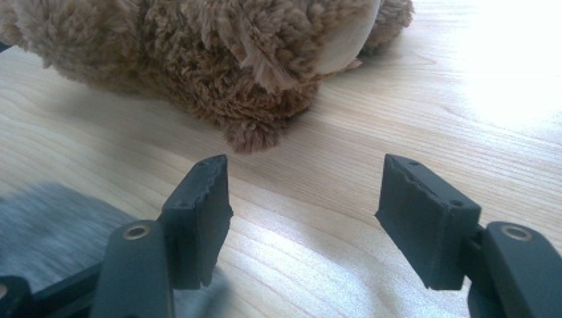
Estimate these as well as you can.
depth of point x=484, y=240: 0.064 m
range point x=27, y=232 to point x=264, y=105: 0.175 m
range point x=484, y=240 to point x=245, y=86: 0.134 m
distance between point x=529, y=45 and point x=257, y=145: 0.215 m
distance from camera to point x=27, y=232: 0.187 m
